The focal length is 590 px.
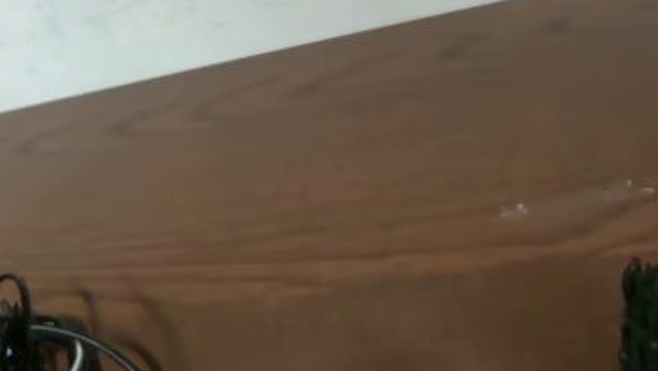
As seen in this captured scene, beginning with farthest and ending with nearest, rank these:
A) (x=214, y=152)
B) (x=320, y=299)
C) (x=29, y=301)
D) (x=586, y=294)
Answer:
(x=214, y=152) > (x=29, y=301) > (x=320, y=299) > (x=586, y=294)

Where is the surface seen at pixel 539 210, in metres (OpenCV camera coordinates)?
(0.120, 0.014, 0.342)

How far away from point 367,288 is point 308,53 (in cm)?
33.4

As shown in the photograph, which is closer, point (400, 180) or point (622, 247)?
point (622, 247)

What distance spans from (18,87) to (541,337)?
647 millimetres

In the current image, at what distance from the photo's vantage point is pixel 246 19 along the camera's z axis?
1.991 feet

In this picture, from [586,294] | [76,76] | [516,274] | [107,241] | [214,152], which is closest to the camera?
[586,294]

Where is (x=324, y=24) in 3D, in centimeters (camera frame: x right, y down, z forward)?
(-0.5, -16.9, 60.3)

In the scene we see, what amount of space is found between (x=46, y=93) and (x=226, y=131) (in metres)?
0.309

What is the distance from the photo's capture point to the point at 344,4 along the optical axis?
0.589 m

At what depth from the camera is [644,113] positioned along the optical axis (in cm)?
38.4

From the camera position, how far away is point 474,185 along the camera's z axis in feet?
1.225

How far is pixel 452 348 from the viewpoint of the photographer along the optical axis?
287 millimetres

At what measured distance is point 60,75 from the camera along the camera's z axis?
66.7cm

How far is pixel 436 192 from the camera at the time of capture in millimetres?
378

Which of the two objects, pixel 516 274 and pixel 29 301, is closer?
pixel 516 274

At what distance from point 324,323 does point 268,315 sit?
0.114 ft

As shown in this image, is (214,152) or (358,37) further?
(358,37)

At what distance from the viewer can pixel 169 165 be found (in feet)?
1.609

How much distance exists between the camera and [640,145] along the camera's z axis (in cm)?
36.2

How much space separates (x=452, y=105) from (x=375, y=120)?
61 millimetres

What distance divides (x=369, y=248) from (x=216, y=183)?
0.153 m

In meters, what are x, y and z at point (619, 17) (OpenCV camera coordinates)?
(0.244, -0.142, 0.489)
